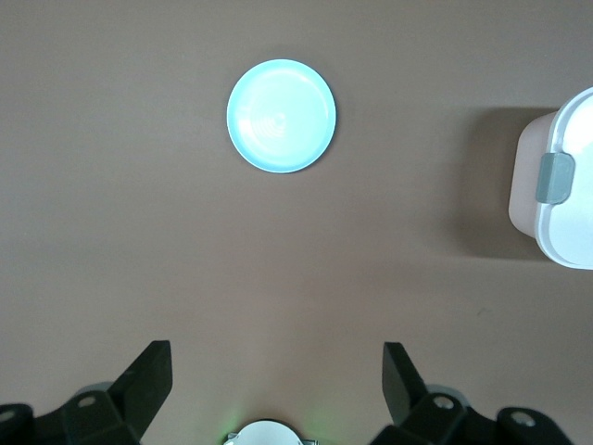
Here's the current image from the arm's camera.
Q1. Report the depth value at the surface at x=346, y=62. I need it in cm.
A1. 60.0

Q2. does the surface at x=174, y=409 sit closer to the lens than the surface at x=455, y=156 does
Yes or no?
A2. No

Q3. Which would the camera see as farther away: the surface at x=44, y=263 or the surface at x=389, y=114?
A3. surface at x=44, y=263

Q4. What is the direct line distance between the surface at x=44, y=263 and the surface at x=346, y=62? I need it in cm.
A4. 68.8

Q5. Camera distance of the surface at x=176, y=26? I need it in cm.
A5. 60.9

